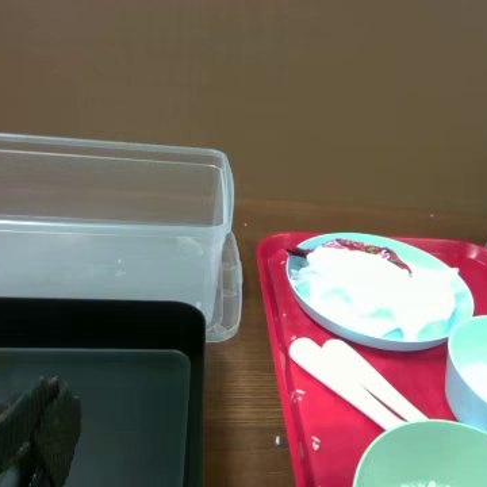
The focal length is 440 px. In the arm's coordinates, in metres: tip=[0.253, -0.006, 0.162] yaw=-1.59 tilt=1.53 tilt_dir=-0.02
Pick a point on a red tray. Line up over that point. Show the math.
Red tray: at (332, 432)
Where the gripper would land: below the image
Offset right in the image ≈ 0.052 m
Offset up in the image ≈ 0.131 m
Image right, in the arm's axes = (cos(yaw), sin(yaw)) = (cos(-1.59), sin(-1.59)) = (-0.019, -1.000)
Image up, in the arm's axes = (-sin(yaw), cos(yaw)) = (1.000, -0.019)
Move = offset right * image right + offset up * image up = 0.052 * (-0.019, -1.000) + 0.131 * (1.000, -0.019) = (0.130, -0.054) m
Goal = tip + move = (0.253, -0.006) + (0.130, -0.054) = (0.383, -0.060) m
Distance to move = sqrt(0.130^2 + (-0.054)^2) = 0.141 m
Already lined up (within 0.02 m)? 0.141 >= 0.02, so no
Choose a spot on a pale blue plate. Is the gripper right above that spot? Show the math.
Pale blue plate: at (433, 333)
Where the gripper would land: below the image
Offset right in the image ≈ 0.154 m
Offset up in the image ≈ 0.243 m
Image right, in the arm's axes = (cos(yaw), sin(yaw)) = (cos(-1.59), sin(-1.59)) = (-0.019, -1.000)
Image up, in the arm's axes = (-sin(yaw), cos(yaw)) = (1.000, -0.019)
Move = offset right * image right + offset up * image up = 0.154 * (-0.019, -1.000) + 0.243 * (1.000, -0.019) = (0.240, -0.159) m
Goal = tip + move = (0.253, -0.006) + (0.240, -0.159) = (0.493, -0.165) m
Distance to move = sqrt(0.240^2 + (-0.159)^2) = 0.288 m
Lined up (within 0.02 m)? 0.288 >= 0.02, so no
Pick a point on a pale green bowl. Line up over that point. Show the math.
Pale green bowl: at (437, 451)
Where the gripper would land: below the image
Offset right in the image ≈ 0.106 m
Offset up in the image ≈ 0.098 m
Image right, in the arm's axes = (cos(yaw), sin(yaw)) = (cos(-1.59), sin(-1.59)) = (-0.019, -1.000)
Image up, in the arm's axes = (-sin(yaw), cos(yaw)) = (1.000, -0.019)
Move = offset right * image right + offset up * image up = 0.106 * (-0.019, -1.000) + 0.098 * (1.000, -0.019) = (0.096, -0.108) m
Goal = tip + move = (0.253, -0.006) + (0.096, -0.108) = (0.349, -0.114) m
Distance to move = sqrt(0.096^2 + (-0.108)^2) = 0.144 m
Already lined up (within 0.02 m)? 0.144 >= 0.02, so no
